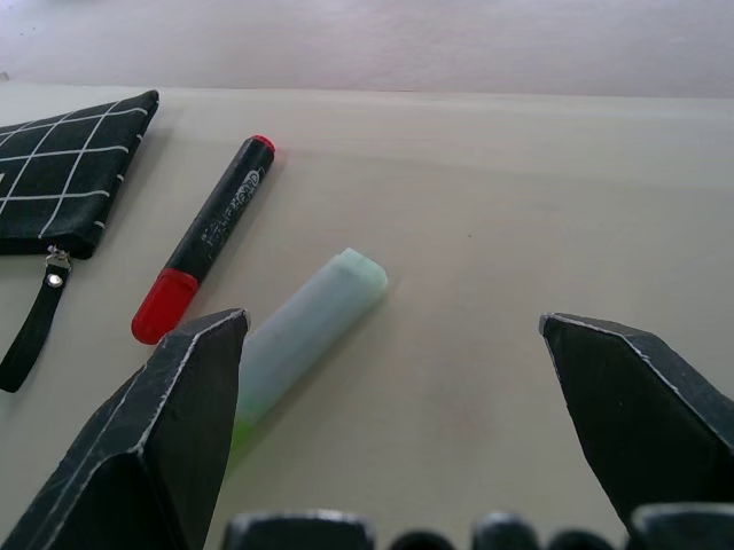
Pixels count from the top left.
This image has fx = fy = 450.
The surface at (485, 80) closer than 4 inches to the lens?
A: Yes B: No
B

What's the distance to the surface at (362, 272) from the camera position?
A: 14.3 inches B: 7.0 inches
B

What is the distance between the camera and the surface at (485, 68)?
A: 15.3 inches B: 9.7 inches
B

